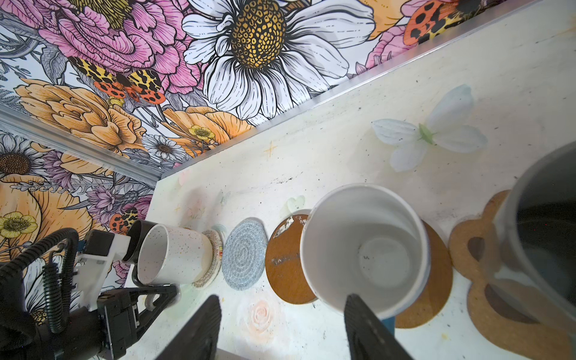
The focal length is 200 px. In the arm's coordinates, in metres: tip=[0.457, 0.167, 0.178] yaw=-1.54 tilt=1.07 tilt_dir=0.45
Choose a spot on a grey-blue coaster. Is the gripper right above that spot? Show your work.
Grey-blue coaster: pixel (247, 243)
Spot straight below the gripper: (326, 303)
Gap right in the picture: about -0.190 m
Gap up in the picture: about 0.082 m
Picture right, in the arm's axes = (cos(yaw), sin(yaw)) = (cos(-1.54), sin(-1.54)) = (0.031, -1.000)
Picture up, in the arm's axes = (-sin(yaw), cos(yaw)) = (1.000, 0.031)
Move = gap right * picture right + gap up * picture up = -0.190 * (0.031, -1.000) + 0.082 * (1.000, 0.031) = (0.076, 0.193) m
New position = tip + move = (0.457, 0.167) + (0.076, 0.193) = (0.533, 0.360) m
Distance to move = sqrt(0.076^2 + 0.193^2) = 0.207 m
Lined up (within 0.02 m)? 0.207 >= 0.02, so no
